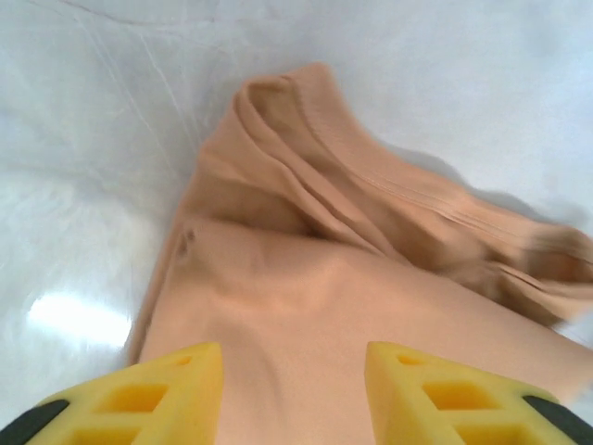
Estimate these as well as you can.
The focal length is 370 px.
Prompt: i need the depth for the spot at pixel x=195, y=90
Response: 10.6 centimetres

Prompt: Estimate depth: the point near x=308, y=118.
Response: 11.7 centimetres

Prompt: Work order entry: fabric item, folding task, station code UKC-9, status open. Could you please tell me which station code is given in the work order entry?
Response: The station code given is UKC-9.

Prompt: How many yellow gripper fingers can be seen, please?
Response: Two yellow gripper fingers can be seen.

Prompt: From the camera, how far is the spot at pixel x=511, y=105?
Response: 14.3 centimetres

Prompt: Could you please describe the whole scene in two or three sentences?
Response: A piece of tan fabric, possibly a garment, lies folded and rumpled on a shiny, pale grey surface. Two yellow gripper fingers with dark tips reach in from the bottom of the view. The picture is somewhat blurry, and a bright reflection shows on the surface at the left.

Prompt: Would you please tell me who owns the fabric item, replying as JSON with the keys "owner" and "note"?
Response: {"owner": null, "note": "The photo can't show who owns the fabric item."}

